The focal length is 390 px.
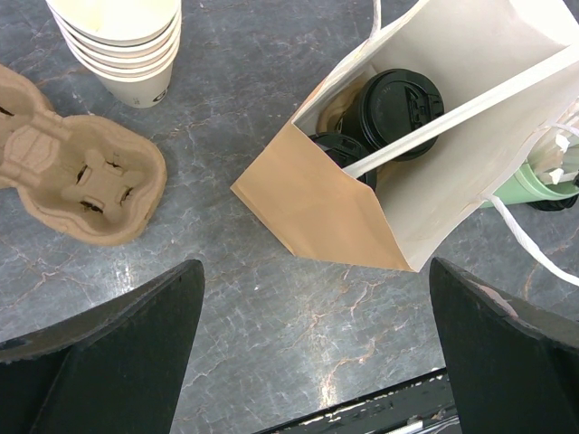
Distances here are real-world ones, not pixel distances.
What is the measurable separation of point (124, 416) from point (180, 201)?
369mm

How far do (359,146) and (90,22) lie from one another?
224 mm

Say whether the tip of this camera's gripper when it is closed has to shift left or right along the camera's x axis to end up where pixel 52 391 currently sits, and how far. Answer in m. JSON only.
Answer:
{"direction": "left", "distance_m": 0.049}

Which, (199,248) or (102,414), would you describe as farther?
(199,248)

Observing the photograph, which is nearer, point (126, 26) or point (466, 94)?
point (126, 26)

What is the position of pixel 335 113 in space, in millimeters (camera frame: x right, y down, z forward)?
(51, -114, 426)

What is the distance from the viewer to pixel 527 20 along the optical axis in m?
0.271

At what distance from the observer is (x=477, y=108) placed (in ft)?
0.944

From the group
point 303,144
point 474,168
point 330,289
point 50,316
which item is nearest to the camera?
point 303,144

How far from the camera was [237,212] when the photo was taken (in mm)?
459

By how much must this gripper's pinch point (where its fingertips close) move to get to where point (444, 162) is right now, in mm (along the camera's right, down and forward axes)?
(126, -67, 183)

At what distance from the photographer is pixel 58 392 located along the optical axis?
6.9 cm

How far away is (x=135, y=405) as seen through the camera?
9.5 cm

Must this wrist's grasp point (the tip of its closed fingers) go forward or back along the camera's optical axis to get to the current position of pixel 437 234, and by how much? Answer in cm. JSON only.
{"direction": "forward", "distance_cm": 6.9}

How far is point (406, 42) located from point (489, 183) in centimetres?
18.3

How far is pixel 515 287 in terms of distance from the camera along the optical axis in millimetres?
549

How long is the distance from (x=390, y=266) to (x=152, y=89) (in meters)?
0.280

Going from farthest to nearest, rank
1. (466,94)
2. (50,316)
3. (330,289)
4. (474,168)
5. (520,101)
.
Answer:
(330,289), (50,316), (466,94), (520,101), (474,168)

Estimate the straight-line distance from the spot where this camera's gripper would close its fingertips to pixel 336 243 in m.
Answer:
0.151

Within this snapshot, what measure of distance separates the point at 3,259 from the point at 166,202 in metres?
0.160

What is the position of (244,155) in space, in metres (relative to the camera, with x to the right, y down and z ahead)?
(-0.052, -0.073, 0.465)

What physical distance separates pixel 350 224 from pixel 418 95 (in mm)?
190

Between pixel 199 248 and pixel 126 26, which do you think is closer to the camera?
pixel 126 26

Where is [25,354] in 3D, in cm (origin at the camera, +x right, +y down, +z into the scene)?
(-4.3, 2.3, 6.7)

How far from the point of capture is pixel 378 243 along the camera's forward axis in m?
0.233

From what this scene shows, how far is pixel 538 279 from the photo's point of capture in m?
0.561

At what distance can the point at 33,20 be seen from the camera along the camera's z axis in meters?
0.422
